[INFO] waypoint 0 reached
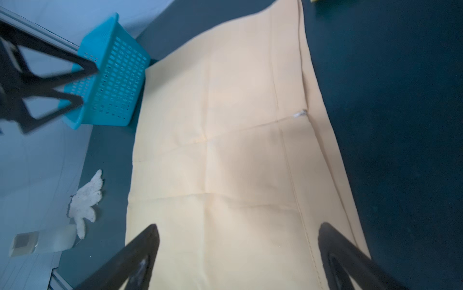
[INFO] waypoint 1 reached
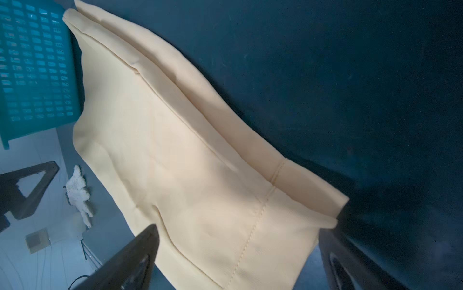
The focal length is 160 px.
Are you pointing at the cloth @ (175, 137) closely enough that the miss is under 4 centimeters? no
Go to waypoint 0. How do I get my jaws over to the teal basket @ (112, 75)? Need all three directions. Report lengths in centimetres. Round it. 28 left, then 4 up, then 33 forward
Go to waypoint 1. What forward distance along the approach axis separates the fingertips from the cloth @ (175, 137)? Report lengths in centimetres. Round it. 7
